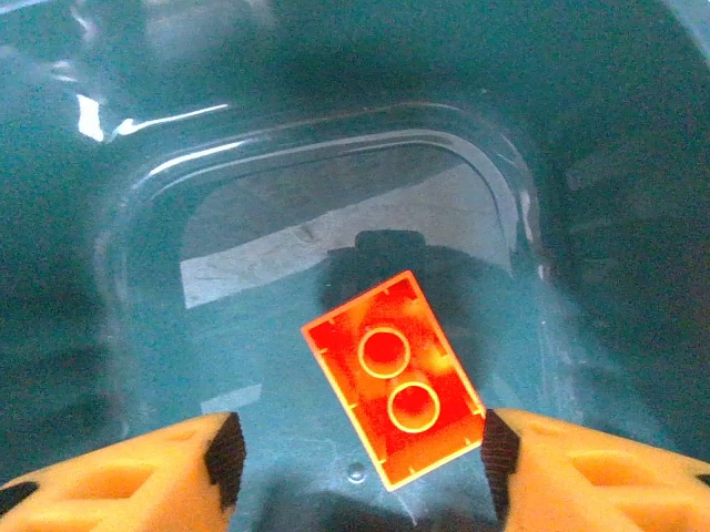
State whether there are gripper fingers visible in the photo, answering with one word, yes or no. Yes
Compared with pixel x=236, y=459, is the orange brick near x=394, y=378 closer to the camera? no
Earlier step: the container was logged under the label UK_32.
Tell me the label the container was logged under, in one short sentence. The container was logged under the label UK_32.
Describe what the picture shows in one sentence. An orange-red toy brick lies with its hollow underside facing up in a glossy teal container, with two yellow-orange gripper fingers at the bottom of the view.
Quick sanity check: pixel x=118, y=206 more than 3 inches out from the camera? yes
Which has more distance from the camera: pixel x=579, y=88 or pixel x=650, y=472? pixel x=579, y=88
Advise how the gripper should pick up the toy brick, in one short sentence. Close the fingers gently on two opposite sides of the brick and lift it straight up.
